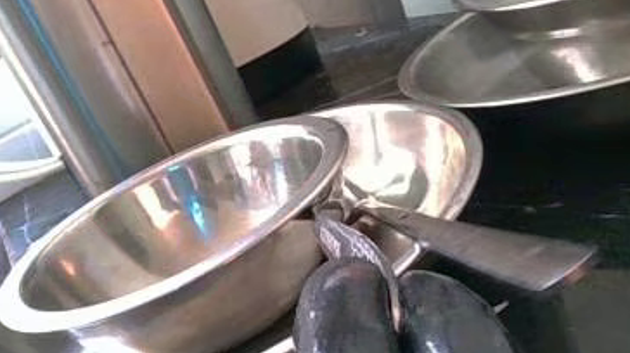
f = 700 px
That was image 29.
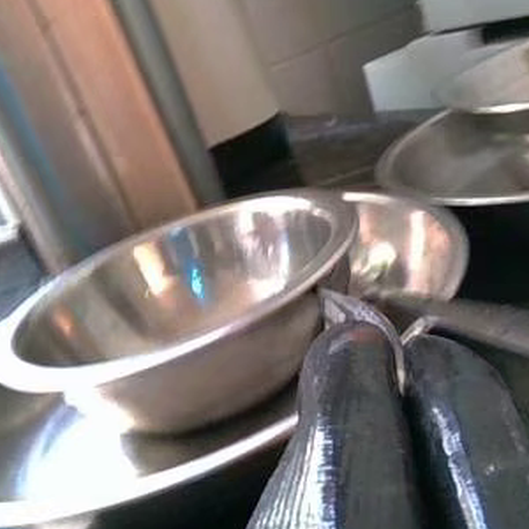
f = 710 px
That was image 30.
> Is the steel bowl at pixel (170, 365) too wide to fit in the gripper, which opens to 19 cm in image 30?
nope
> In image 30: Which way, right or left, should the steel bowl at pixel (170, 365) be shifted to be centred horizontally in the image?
right
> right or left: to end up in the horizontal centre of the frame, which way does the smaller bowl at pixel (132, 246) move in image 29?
right
